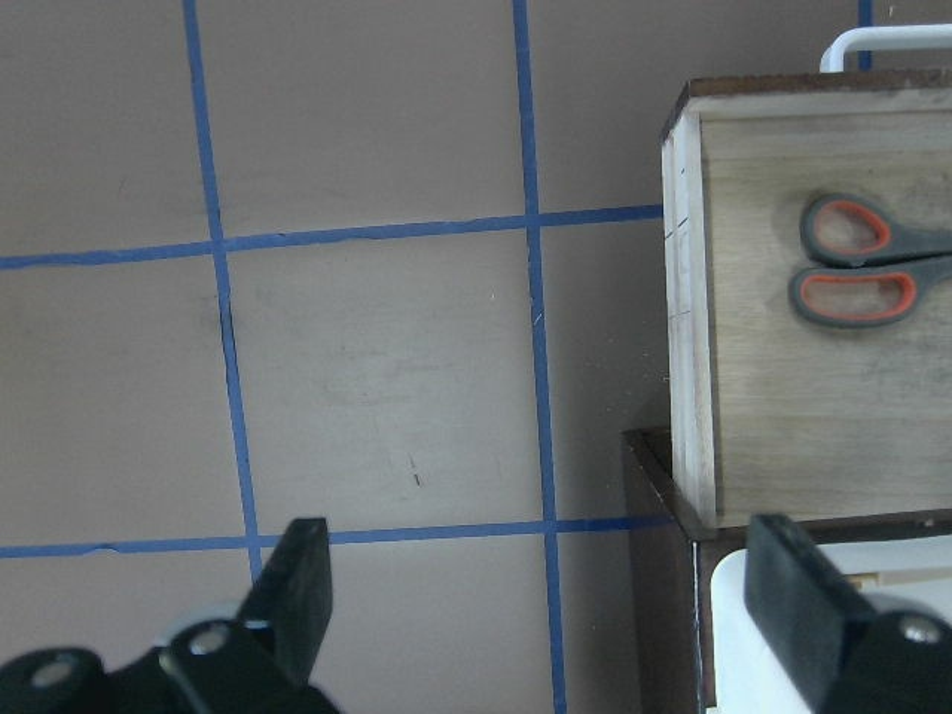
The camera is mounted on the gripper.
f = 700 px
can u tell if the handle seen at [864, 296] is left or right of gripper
Right

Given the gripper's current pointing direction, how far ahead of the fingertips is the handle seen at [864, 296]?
0.253 meters

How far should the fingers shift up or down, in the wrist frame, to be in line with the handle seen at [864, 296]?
0.022 meters up

